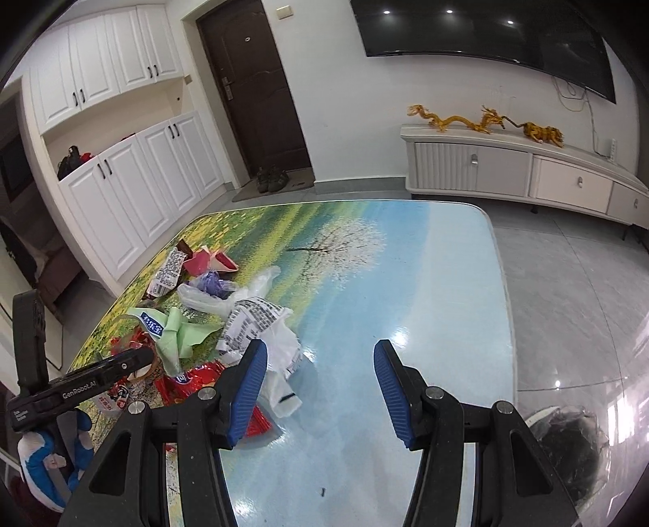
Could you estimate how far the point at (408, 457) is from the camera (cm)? It's roughly 12.0 cm from the lens.
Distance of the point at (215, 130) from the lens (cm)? Maybe 181.5 cm.
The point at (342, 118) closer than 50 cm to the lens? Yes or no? No.
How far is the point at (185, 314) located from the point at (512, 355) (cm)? 34.0 cm or so.
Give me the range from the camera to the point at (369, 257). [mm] The depth is 265 mm.
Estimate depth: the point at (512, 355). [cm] 14.4 cm, roughly.
